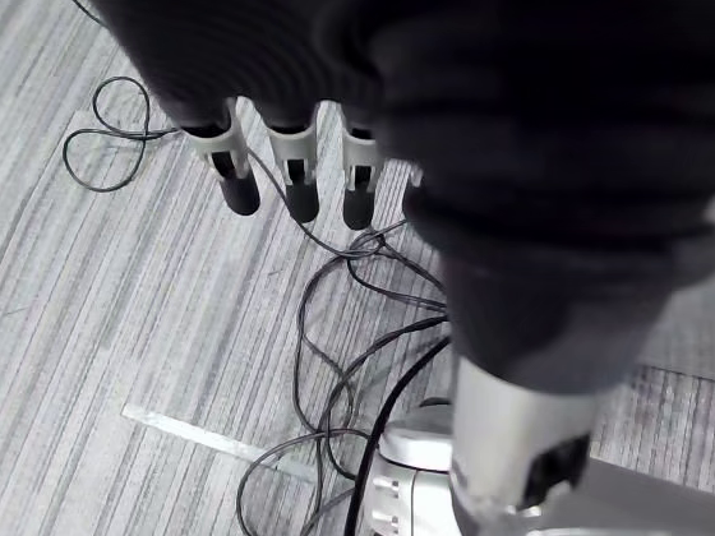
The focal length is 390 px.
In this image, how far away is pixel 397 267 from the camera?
58.4 cm

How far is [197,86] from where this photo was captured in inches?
3.34

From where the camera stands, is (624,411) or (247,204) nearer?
(247,204)

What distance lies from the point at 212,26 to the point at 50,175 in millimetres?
833

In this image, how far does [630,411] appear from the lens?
499 mm

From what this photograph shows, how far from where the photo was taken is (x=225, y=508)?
511mm

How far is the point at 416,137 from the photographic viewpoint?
73 millimetres

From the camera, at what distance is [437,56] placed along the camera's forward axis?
0.206ft

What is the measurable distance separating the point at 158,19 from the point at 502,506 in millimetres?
222

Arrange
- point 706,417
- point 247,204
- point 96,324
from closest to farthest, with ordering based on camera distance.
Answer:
point 247,204
point 706,417
point 96,324

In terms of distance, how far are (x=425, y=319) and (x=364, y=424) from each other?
169 millimetres

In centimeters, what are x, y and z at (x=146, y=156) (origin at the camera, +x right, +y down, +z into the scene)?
(-37.5, -19.7, 68.8)

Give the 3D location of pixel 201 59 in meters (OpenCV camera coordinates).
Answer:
(-0.031, -0.041, 0.077)

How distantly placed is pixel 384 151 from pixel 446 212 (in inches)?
0.72

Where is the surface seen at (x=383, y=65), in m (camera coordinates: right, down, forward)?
(0.004, -0.033, 0.065)

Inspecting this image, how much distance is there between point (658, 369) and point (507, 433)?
0.48 m

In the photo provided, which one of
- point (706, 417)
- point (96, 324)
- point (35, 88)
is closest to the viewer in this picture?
point (706, 417)

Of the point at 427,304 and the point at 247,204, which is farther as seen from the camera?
the point at 427,304

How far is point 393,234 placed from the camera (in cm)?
60.0

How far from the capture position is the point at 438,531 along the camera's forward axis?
0.26 m

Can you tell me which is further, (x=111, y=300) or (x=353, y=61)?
(x=111, y=300)

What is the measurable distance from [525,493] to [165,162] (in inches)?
28.08

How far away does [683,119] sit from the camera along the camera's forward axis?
0.278ft
